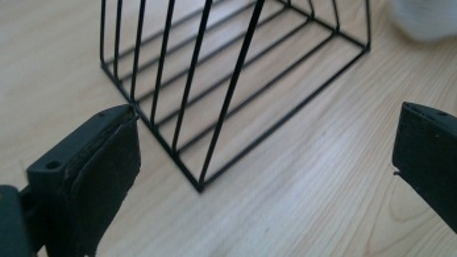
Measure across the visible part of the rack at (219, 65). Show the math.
True size ~ 22.5 cm
Opposite edges: (102, 66), (350, 66)
Size in pixels = 350 - 102 = 248 px
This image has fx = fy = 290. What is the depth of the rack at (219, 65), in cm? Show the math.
Distance from the camera = focal length * true size / size in pixels = 290 * 22.5 / 248 = 26.3 cm
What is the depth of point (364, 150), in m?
0.20
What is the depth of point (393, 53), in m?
0.26
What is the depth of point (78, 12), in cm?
32.8
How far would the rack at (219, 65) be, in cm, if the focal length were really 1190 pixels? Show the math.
Distance from the camera = focal length * true size / size in pixels = 1190 * 22.5 / 248 = 108.0 cm
